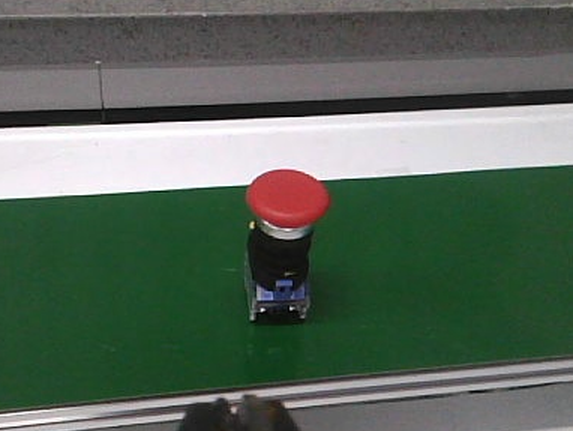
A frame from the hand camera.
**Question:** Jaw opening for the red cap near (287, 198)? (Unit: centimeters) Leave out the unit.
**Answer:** 3.7

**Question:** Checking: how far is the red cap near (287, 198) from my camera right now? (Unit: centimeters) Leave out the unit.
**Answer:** 32.6

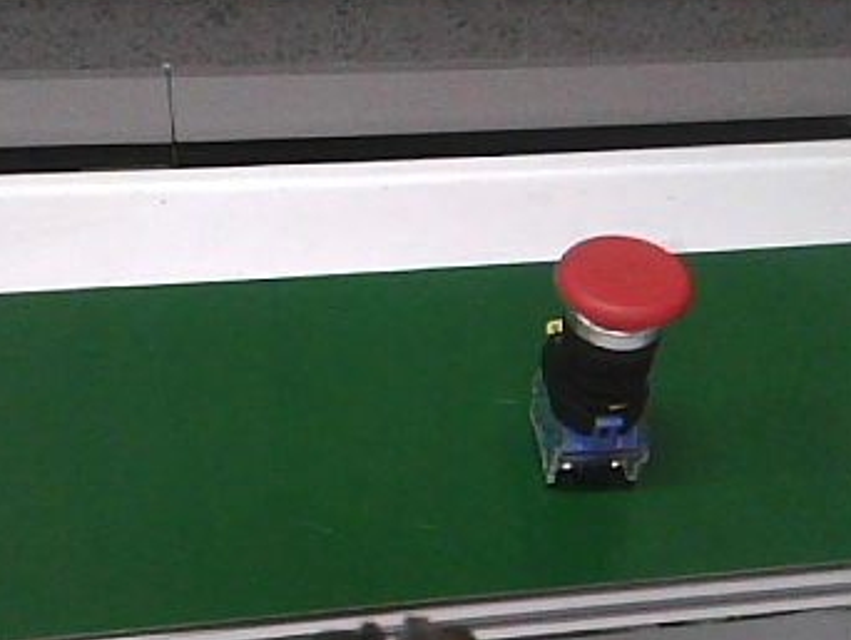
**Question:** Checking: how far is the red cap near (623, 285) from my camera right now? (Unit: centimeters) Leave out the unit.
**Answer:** 33.9

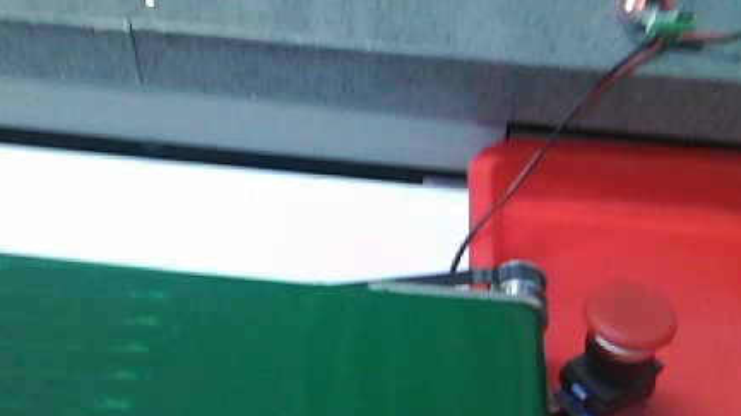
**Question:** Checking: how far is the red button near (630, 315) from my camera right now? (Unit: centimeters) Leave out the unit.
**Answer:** 35.7

